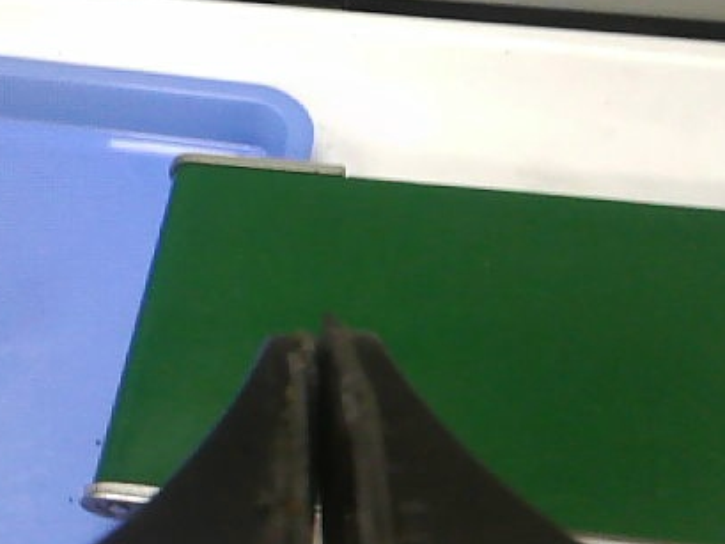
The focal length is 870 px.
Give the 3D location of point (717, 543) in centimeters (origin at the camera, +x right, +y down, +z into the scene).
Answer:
(12.0, 9.1, 31.6)

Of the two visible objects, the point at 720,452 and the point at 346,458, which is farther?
the point at 720,452

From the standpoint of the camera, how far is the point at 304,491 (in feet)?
0.263

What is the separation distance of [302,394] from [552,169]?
0.411 meters

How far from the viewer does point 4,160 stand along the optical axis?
46.3cm

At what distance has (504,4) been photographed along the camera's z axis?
0.549m

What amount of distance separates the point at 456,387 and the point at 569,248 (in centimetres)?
8.5

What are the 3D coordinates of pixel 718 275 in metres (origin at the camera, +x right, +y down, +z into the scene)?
(0.149, 0.001, 0.377)

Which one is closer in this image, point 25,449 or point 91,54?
point 25,449

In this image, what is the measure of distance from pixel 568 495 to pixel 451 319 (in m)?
0.077

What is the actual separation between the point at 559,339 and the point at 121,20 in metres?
0.344

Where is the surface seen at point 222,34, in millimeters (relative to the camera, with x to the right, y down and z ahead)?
(-88, -149, 532)

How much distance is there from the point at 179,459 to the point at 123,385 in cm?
4.0

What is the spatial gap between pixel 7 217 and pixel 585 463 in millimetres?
305

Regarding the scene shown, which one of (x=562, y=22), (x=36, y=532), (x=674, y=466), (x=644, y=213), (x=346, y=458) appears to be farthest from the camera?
(x=562, y=22)

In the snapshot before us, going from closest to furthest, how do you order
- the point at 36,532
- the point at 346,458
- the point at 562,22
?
the point at 346,458
the point at 36,532
the point at 562,22

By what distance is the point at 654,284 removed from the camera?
1.223 ft

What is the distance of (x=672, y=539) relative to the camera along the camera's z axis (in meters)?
0.315

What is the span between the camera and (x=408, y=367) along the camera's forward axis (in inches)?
13.54

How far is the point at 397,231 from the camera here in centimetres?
37.6

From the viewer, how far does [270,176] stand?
38.7cm

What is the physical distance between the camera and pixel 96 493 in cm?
30.8

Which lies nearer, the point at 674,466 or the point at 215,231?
the point at 674,466
